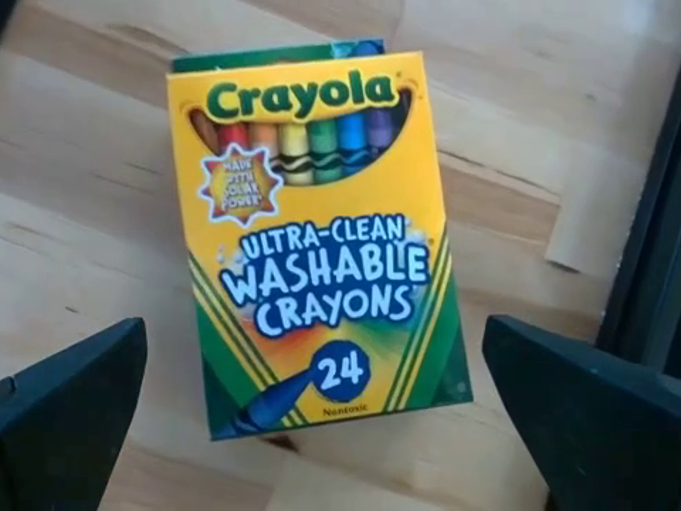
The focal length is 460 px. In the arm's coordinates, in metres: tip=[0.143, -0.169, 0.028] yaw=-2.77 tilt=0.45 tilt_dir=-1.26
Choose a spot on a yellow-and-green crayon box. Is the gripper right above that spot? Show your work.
Yellow-and-green crayon box: at (311, 243)
Spot straight below the gripper: (316, 332)
Gap right in the image ≈ 0.000 m
Gap up in the image ≈ 0.024 m
Image right, in the arm's axes = (cos(yaw), sin(yaw)) = (cos(-2.77), sin(-2.77)) = (-0.932, -0.363)
Image up, in the arm's axes = (-sin(yaw), cos(yaw)) = (0.363, -0.932)
Move = gap right × image right + gap up × image up = 0.000 × (-0.932, -0.363) + 0.024 × (0.363, -0.932) = (0.009, -0.022) m
New position = tip + move = (0.143, -0.169) + (0.009, -0.022) = (0.152, -0.191) m
Distance to move = √(0.009² + (-0.022)²) = 0.024 m
Lined up (within 0.02 m)? 0.024 ≥ 0.02, so no
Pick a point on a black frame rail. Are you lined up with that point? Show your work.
Black frame rail: at (667, 185)
Spot straight below the gripper: (316, 332)
Gap right in the image ≈ 0.125 m
Gap up in the image ≈ 0.048 m
Image right, in the arm's axes = (cos(yaw), sin(yaw)) = (cos(-2.77), sin(-2.77)) = (-0.932, -0.363)
Image up, in the arm's axes = (-sin(yaw), cos(yaw)) = (0.363, -0.932)
Move = gap right × image right + gap up × image up = 0.125 × (-0.932, -0.363) + 0.048 × (0.363, -0.932) = (-0.099, -0.090) m
New position = tip + move = (0.143, -0.169) + (-0.099, -0.090) = (0.044, -0.259) m
Distance to move = √((-0.099)² + (-0.090)²) = 0.134 m
Lined up (within 0.02 m)? 0.134 ≥ 0.02, so no
